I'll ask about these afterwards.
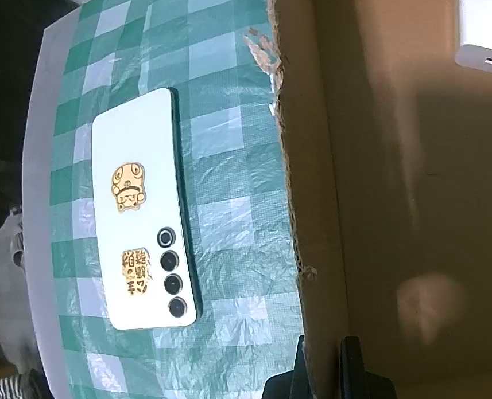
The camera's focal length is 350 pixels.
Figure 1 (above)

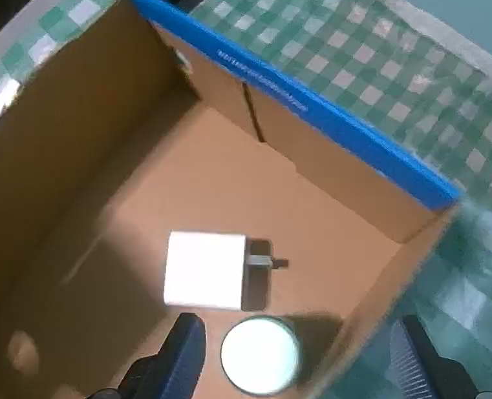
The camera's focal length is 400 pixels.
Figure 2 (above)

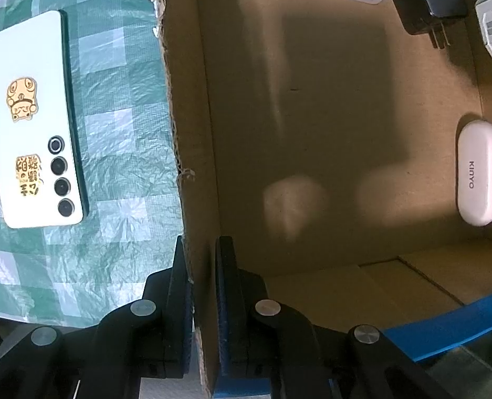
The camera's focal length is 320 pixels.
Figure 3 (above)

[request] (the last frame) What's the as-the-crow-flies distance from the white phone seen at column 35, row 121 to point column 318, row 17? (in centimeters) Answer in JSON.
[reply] {"result_cm": 21.2}
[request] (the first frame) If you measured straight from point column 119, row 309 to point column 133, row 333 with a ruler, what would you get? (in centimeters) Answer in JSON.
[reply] {"result_cm": 2.0}
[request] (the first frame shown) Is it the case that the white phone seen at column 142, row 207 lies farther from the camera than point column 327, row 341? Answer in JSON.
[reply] {"result": true}
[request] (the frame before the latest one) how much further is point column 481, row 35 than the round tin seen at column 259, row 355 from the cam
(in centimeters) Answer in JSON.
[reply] {"result_cm": 38.8}
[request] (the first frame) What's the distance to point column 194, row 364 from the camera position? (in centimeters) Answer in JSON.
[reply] {"result_cm": 21.3}
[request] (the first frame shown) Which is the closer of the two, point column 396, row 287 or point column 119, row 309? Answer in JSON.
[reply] {"result": "point column 396, row 287"}
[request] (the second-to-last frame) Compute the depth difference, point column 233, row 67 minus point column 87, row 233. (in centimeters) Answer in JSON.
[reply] {"result_cm": -8.9}
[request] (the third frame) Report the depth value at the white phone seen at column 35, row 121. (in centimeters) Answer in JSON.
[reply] {"result_cm": 18.8}
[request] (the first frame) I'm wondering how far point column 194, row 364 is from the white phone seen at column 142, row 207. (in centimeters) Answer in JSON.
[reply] {"result_cm": 10.9}
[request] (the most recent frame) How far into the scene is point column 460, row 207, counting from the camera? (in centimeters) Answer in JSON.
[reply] {"result_cm": 19.9}
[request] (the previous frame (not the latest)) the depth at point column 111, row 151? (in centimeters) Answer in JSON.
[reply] {"result_cm": 30.9}
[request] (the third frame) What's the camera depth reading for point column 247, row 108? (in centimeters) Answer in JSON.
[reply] {"result_cm": 19.5}
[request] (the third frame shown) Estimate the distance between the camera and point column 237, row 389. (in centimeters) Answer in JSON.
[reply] {"result_cm": 10.7}
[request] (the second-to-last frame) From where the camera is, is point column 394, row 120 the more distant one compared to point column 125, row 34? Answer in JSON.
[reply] {"result": true}
